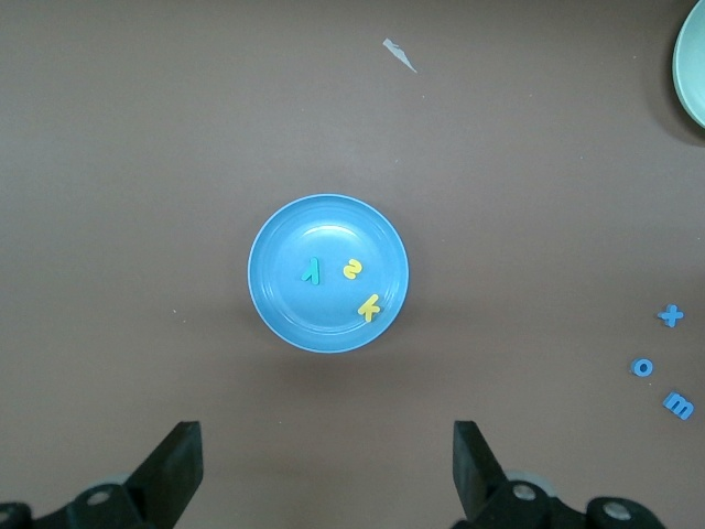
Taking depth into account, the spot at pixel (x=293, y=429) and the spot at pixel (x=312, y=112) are 41.4 cm apart.
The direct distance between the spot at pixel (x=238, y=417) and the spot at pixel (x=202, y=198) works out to 29.2 cm.
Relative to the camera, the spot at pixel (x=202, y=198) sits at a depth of 53.9 cm.
